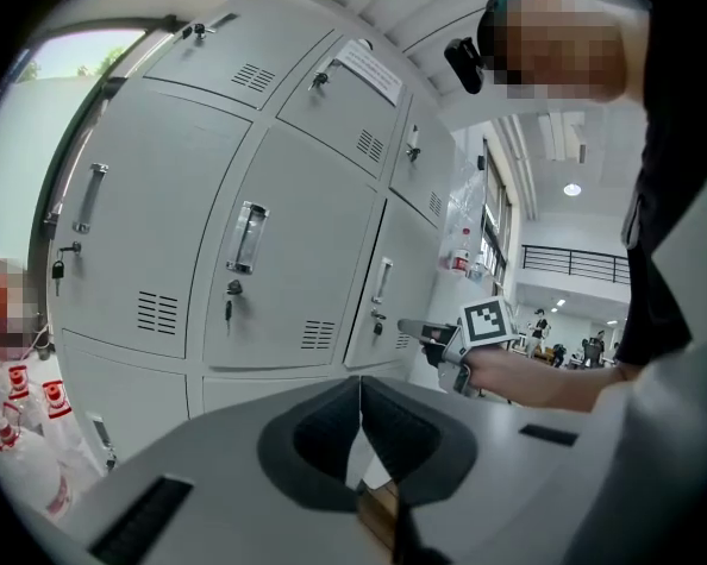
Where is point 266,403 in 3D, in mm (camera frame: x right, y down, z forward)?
(-41, 57, 69)

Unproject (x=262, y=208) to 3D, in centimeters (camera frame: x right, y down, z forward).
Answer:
(-14.8, -12.0, 26.4)

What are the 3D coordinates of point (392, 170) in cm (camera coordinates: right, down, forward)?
(9.9, -29.2, 42.0)

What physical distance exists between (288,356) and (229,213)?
0.274 metres

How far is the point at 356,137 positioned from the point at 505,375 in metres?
0.538

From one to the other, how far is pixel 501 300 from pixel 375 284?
0.265m

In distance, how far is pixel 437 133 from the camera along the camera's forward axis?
1.695 feet

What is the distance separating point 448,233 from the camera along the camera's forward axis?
27.91 inches

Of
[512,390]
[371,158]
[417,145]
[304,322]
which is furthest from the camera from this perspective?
[417,145]

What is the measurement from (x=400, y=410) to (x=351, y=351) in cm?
35.8

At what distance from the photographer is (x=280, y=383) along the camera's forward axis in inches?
12.66

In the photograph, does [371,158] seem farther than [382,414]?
Yes

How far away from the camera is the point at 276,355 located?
308 mm

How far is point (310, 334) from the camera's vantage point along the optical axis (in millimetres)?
348

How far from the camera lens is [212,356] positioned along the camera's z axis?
0.794 ft

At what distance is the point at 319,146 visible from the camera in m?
0.305

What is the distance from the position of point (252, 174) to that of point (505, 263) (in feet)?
16.932

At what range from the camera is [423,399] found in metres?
0.075

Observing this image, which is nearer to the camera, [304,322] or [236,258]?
[236,258]

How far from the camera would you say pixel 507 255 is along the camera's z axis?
3821mm

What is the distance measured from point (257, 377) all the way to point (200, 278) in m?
0.204

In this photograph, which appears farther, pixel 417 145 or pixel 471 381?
pixel 417 145

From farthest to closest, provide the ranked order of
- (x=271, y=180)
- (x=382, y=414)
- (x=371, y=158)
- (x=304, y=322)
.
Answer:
(x=371, y=158), (x=304, y=322), (x=271, y=180), (x=382, y=414)
